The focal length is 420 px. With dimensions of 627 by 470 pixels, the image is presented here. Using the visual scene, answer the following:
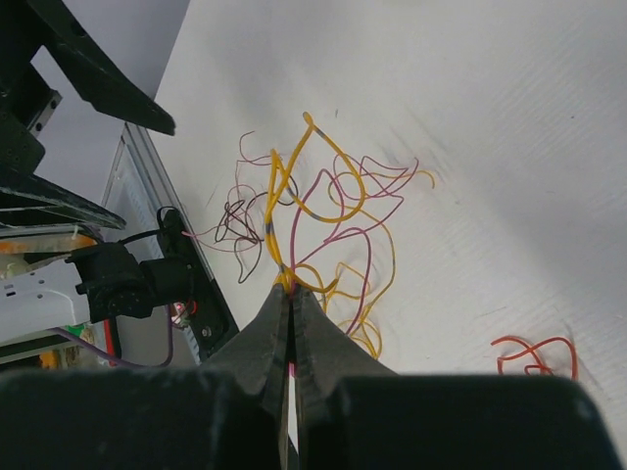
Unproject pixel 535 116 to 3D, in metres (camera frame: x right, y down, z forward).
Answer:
(0.132, -0.071, 0.255)

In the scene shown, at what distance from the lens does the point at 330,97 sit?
0.367m

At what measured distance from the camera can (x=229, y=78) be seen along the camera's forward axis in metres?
0.472

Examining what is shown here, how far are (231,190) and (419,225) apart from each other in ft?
0.817

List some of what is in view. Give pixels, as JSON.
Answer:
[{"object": "yellow-and-pink strand", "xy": [274, 211]}]

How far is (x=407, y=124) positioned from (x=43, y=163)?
65.0cm

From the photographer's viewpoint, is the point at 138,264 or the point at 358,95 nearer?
the point at 358,95

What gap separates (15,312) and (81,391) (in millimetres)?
496

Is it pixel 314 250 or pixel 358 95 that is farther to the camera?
pixel 314 250

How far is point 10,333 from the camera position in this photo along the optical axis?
0.425 meters

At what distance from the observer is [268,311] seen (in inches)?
4.32

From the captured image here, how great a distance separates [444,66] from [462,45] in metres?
0.017

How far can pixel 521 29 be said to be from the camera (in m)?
0.256

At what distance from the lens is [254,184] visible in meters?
0.456

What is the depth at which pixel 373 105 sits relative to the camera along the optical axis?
33.6 cm

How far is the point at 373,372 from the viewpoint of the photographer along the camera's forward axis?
0.080 meters

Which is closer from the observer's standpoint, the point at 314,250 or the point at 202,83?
the point at 314,250

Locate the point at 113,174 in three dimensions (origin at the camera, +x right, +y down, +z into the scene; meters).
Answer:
(-0.372, -0.113, 0.762)
